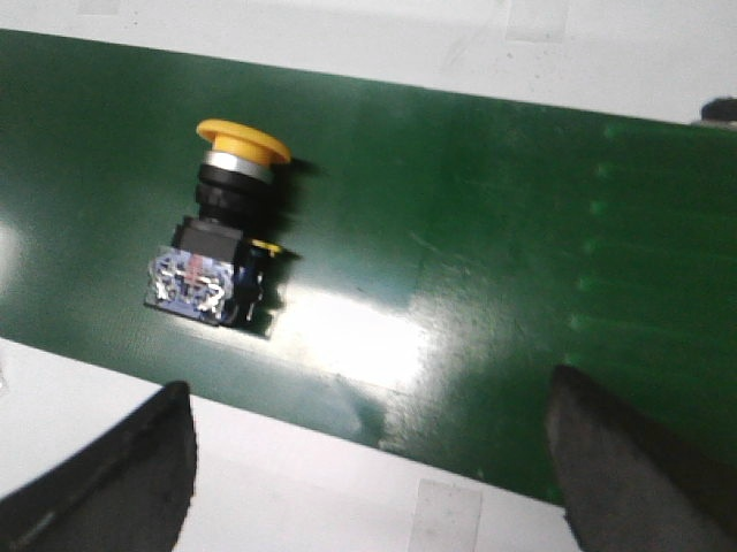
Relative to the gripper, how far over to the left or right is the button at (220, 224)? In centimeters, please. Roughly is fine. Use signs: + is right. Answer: -6
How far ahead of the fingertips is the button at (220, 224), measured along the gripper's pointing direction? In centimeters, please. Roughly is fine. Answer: 11
